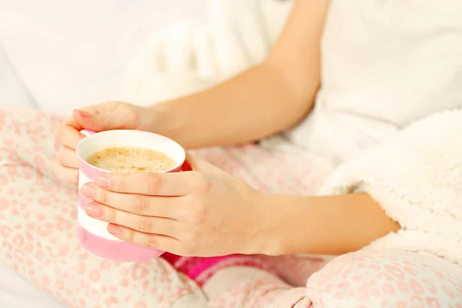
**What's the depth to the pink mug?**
60.9 cm

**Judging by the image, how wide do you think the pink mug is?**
8.1 cm

